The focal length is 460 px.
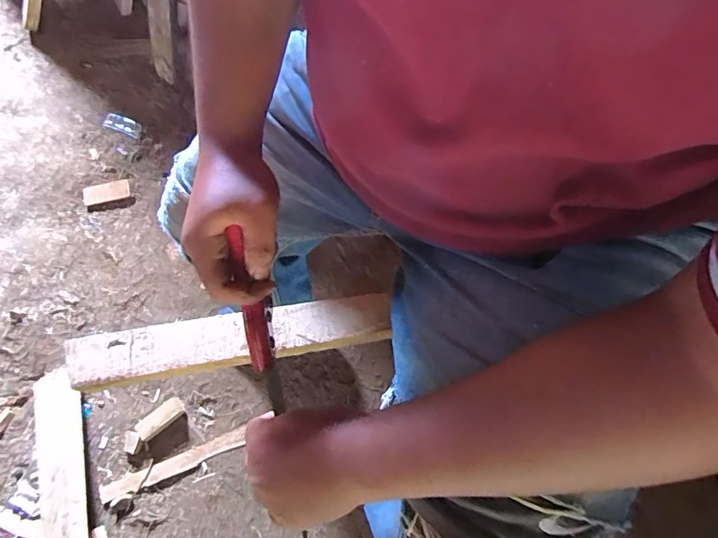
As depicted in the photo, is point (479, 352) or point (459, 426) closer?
point (459, 426)

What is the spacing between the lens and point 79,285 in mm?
1166

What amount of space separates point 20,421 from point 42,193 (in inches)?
22.53

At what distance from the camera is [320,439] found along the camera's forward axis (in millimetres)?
334

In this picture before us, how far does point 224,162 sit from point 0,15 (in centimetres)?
154.2

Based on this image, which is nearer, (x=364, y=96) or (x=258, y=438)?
(x=364, y=96)

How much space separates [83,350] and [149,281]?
71.0cm

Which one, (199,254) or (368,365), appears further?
(368,365)

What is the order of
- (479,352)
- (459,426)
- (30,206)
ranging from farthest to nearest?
(30,206)
(479,352)
(459,426)

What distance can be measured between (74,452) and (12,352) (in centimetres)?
30.4

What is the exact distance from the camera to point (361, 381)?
1020 mm

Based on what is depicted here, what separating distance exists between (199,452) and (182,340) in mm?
664

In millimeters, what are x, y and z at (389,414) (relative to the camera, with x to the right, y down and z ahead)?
(21, 101, 323)

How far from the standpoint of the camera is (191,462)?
3.414 ft

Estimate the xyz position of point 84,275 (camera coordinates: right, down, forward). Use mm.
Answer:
(-695, 15, 1174)

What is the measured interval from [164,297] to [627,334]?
1.10 meters

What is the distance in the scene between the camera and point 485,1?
0.21 metres

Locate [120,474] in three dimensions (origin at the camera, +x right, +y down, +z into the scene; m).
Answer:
(-0.532, 0.459, 1.035)

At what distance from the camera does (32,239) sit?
3.925ft

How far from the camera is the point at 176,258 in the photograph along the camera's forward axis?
117.6 centimetres

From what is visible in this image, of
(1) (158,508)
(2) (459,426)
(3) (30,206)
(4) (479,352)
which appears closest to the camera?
(2) (459,426)

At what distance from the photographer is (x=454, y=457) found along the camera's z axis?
28.1 centimetres

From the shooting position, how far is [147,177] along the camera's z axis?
123.5 cm
